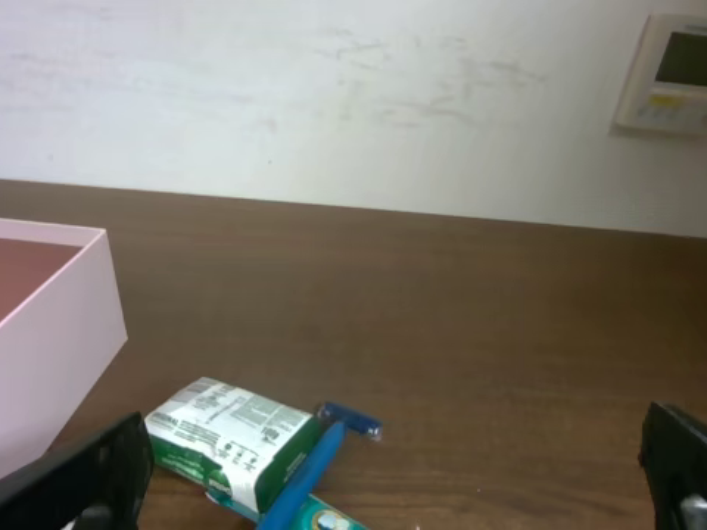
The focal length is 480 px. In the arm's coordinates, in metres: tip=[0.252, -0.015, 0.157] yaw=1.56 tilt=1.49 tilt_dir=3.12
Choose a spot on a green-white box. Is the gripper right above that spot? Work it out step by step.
Green-white box: at (230, 433)
Where the gripper would land: below the picture
Gap right in the picture ≈ -0.064 m
Gap up in the picture ≈ 0.108 m
Picture right, in the arm's axes = (cos(yaw), sin(yaw)) = (cos(1.56), sin(1.56)) = (0.011, 1.000)
Picture up, in the arm's axes = (-sin(yaw), cos(yaw)) = (-1.000, 0.011)
Move = gap right × picture right + gap up × picture up = -0.064 × (0.011, 1.000) + 0.108 × (-1.000, 0.011) = (-0.109, -0.063) m
Target = tip + move = (0.252, -0.015) + (-0.109, -0.063) = (0.143, -0.078) m
Length of the move = √((-0.109)² + (-0.063)²) = 0.126 m
Lined up (within 0.02 m)? 0.126 ≥ 0.02, so no
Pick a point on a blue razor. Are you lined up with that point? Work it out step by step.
Blue razor: at (321, 452)
Where the gripper would land: below the picture
Gap right in the picture ≈ -0.016 m
Gap up in the picture ≈ 0.110 m
Picture right, in the arm's axes = (cos(yaw), sin(yaw)) = (cos(1.56), sin(1.56)) = (0.011, 1.000)
Picture up, in the arm's axes = (-sin(yaw), cos(yaw)) = (-1.000, 0.011)
Move = gap right × picture right + gap up × picture up = -0.016 × (0.011, 1.000) + 0.110 × (-1.000, 0.011) = (-0.110, -0.015) m
Target = tip + move = (0.252, -0.015) + (-0.110, -0.015) = (0.142, -0.030) m
Length of the move = √((-0.110)² + (-0.015)²) = 0.111 m
Lined up (within 0.02 m)? 0.111 ≥ 0.02, so no
